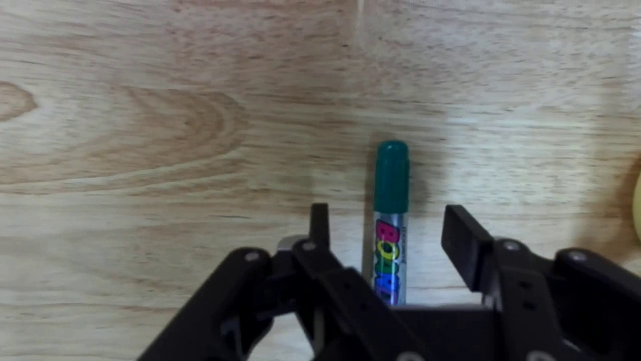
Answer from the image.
(1) I'm checking: the rounded green cap at (x=391, y=175) further than 70 mm from the camera?
Solution: Yes.
(2) Distance from camera to the surface at (x=597, y=228) minus distance to the marker at (x=391, y=220): what is it (mm)? Roughly is fine.
Solution: 29
(3) How much distance separates the camera from the surface at (x=312, y=219) (mm)? Roughly is fine.
Solution: 146
(4) How far back from the lens is the surface at (x=402, y=249) (mm)? Roughly is fine.
Solution: 174
(5) Is the surface at (x=108, y=240) nearer the camera than the surface at (x=493, y=274), or is it the reverse?
Solution: surface at (x=493, y=274)
(6) What depth does the camera see the surface at (x=372, y=171) at (mm)? Roughly is fine.
Solution: 186
(7) The marker at (x=391, y=220) to the rounded green cap at (x=391, y=175), how far (mm)? Roughly is fine.
Solution: 21
(8) I'm checking: the surface at (x=305, y=230) further than 300 mm from the camera?
Solution: No.
